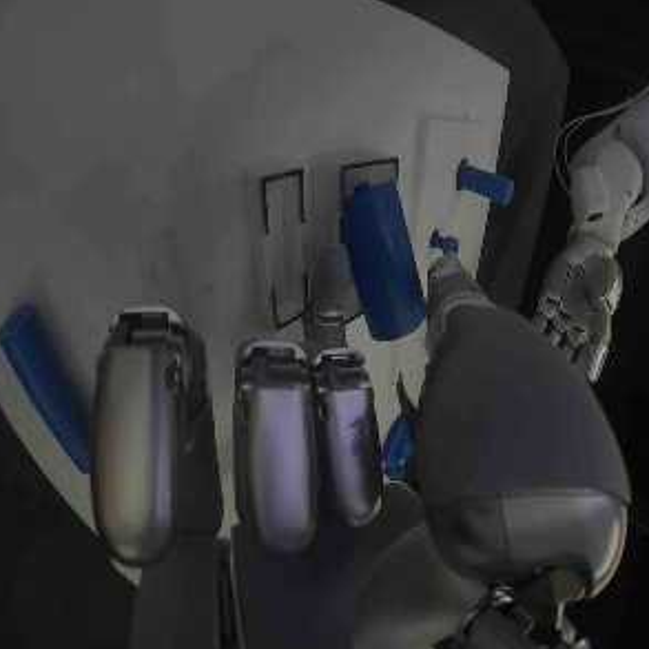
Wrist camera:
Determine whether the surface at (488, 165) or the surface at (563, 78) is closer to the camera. The surface at (488, 165).
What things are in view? Robot hands, blue parts, a pale table
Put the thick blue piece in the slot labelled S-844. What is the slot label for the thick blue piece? S-844
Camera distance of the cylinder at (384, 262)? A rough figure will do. Maybe 128 mm.
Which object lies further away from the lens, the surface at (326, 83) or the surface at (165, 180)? The surface at (326, 83), by depth.
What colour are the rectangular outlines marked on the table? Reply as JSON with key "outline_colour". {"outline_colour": "black"}
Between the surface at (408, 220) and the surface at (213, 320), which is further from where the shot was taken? The surface at (408, 220) is further away.
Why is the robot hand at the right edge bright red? The robot hand at the right edge isn't red; it's white and grey.
